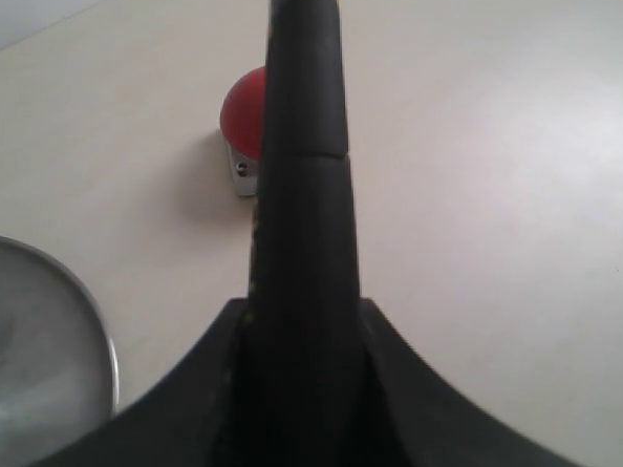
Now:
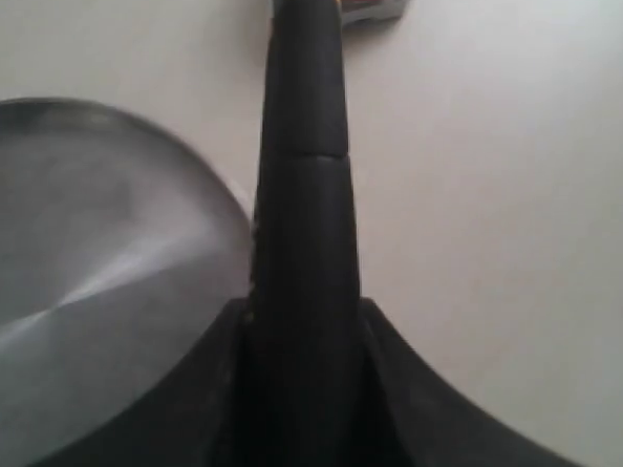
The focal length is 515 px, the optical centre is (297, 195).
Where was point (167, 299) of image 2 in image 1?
[5, 449]
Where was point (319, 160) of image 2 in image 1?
moved
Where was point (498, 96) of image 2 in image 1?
[412, 264]
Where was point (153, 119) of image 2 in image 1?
[61, 261]
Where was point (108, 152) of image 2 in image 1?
[4, 288]
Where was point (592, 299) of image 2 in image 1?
out of view
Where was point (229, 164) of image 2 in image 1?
[119, 309]
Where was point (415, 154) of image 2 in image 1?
hidden
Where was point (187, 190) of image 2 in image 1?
[65, 331]
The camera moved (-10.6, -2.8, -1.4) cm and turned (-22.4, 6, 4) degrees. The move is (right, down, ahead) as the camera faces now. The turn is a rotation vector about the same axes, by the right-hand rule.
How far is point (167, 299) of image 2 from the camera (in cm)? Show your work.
Match in image 1: (5, 449)
Lens distortion: small
With the camera's turn undone = (5, 449) rotated by (22.4, -6, -4) degrees = (-21, 257)
Disparity in x = -21 - 167 = -188 px
Pixels from centre = -21 - 297 = -318 px
Depth = (focal length * move right - pixels from centre * move ahead) / disparity = (515 * (-10.6) - (-318) * (-1.4)) / (-188) = (-5459 - 445.2) / (-188) = -5904.2 / (-188) = 31.4 cm
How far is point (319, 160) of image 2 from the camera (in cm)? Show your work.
Match in image 1: it moved, so can't triangulate
Depth by eye ≈ 10.4 cm
